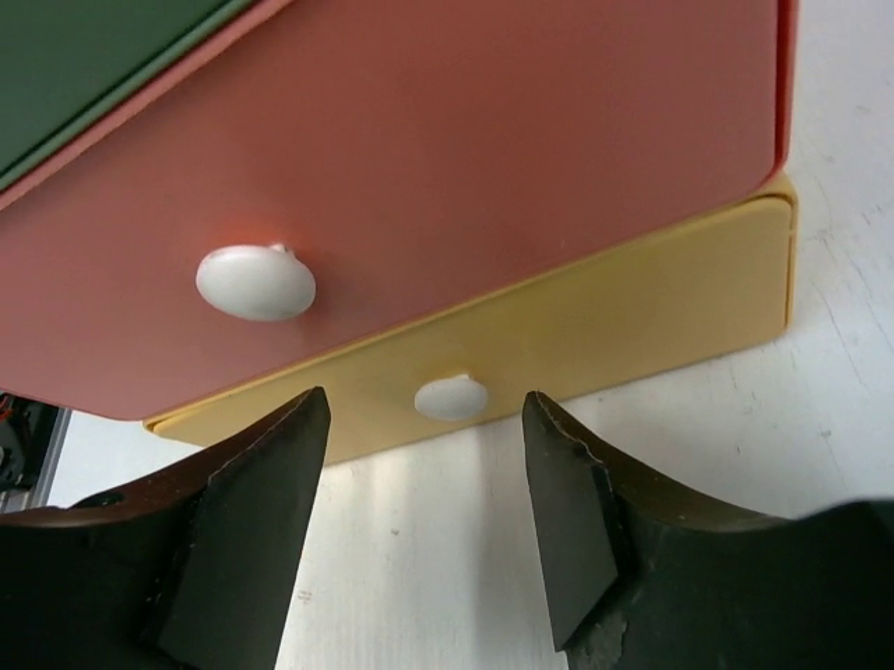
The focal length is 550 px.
Where does the yellow drawer at x=693, y=292 sit laterally compared with the fingertips (centimetres)? Use a full sentence.
=> The sideways correction needed to align the end effector with the yellow drawer at x=693, y=292 is 6.2 cm to the right.
Do we move right or left to line up with the white knob at x=253, y=282? Use a full sentence.
=> Measured against the claw, the white knob at x=253, y=282 lies left.
Along the gripper's pointing direction, how far is the fingertip plane from the yellow drawer at x=693, y=292 (centimetres)? Use a full sentence.
=> Moving straight along its axis, the tool tip reaches the level of the yellow drawer at x=693, y=292 after 0.6 cm.
my fingertips and the red drawer at x=436, y=150, less than 10 cm apart? Reply YES or NO.
=> YES
